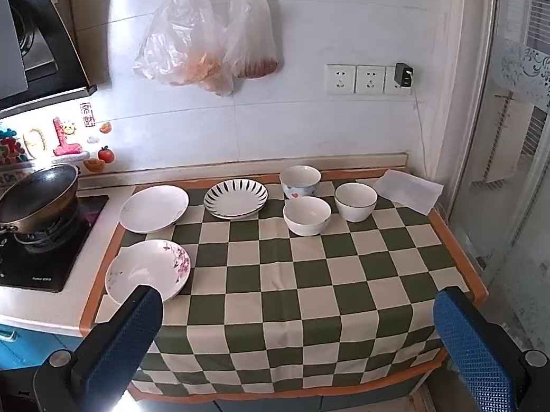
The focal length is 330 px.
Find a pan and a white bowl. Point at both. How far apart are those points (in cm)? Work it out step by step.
Pan: at (37, 199), depth ≈ 76.2 cm
White bowl: at (304, 213), depth ≈ 83.2 cm
Gap in the image plane ≈ 82.5 cm
Depth gap = 83.2 - 76.2 = 7.0 cm
Straight-line distance = sqrt(gap in the image plane^2 + depth gap^2) = sqrt(82.5^2 + 7.0^2) = 82.8 cm
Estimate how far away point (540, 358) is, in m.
0.06
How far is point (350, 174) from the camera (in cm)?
102.8
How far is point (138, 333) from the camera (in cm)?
9.0
